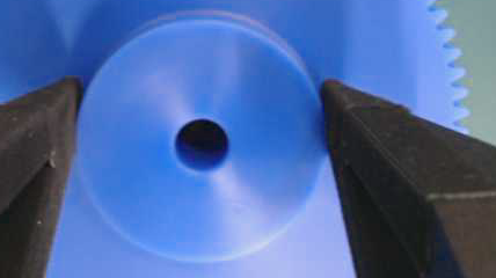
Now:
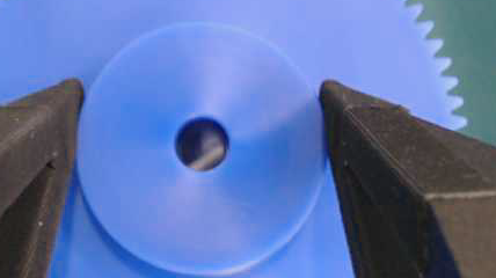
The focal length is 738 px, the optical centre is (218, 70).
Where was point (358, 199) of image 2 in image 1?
on the gripper
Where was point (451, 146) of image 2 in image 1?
on the gripper
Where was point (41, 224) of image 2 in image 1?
moved
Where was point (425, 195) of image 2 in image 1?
on the gripper
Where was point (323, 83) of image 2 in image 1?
moved
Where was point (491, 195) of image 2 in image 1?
on the gripper
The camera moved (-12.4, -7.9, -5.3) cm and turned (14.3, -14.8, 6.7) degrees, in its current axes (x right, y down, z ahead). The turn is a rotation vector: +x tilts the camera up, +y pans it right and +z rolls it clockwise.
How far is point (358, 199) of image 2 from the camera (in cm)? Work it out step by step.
In image 1: it moves with the camera, so can't triangulate
Depth ≈ 13.8 cm
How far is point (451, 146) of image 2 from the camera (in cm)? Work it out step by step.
In image 1: it moves with the camera, so can't triangulate
Depth ≈ 11.3 cm
